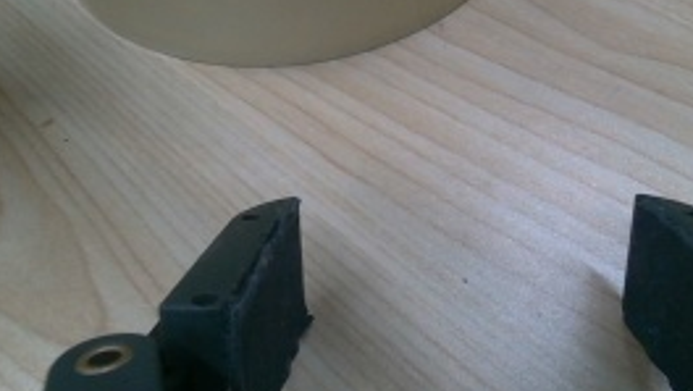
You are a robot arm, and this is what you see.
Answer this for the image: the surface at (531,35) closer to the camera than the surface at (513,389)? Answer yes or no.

no

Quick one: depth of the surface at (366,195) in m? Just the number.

0.119

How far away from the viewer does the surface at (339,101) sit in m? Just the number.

0.133

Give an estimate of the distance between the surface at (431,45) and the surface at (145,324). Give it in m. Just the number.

0.089

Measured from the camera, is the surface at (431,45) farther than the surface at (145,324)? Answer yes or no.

yes

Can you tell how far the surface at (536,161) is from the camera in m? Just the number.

0.119

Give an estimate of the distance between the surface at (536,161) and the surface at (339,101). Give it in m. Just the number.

0.047

